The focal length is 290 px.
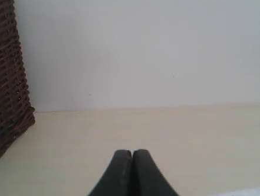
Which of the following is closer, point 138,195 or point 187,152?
point 138,195

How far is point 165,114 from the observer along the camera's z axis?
0.700 m

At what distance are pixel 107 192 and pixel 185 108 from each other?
65.2cm

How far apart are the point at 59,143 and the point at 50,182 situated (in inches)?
4.84

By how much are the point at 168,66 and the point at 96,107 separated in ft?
0.685

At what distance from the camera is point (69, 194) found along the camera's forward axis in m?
0.462

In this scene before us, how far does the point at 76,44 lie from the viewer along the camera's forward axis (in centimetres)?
67.3

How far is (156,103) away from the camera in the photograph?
736mm

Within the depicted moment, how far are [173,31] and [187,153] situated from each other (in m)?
0.273

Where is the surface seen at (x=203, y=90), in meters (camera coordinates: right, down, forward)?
(0.181, -0.018, 0.716)

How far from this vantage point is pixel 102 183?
90mm

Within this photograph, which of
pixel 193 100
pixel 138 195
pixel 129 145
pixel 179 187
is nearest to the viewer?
pixel 138 195

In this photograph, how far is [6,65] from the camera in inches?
23.04

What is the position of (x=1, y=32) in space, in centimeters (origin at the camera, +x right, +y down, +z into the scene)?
(-24.9, -12.7, 56.4)

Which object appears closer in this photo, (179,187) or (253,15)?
(179,187)

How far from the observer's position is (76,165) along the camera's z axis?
53.2 centimetres

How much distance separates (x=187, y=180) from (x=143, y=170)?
0.400 m

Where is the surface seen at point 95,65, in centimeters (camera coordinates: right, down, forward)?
(-8.2, -7.8, 69.5)

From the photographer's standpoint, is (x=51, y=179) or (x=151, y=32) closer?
(x=51, y=179)

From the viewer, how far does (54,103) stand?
74.5 centimetres

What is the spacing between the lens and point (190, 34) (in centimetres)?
65.4

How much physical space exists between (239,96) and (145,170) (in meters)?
0.676

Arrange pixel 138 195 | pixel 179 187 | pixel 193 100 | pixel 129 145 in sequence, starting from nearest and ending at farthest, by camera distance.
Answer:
1. pixel 138 195
2. pixel 179 187
3. pixel 129 145
4. pixel 193 100
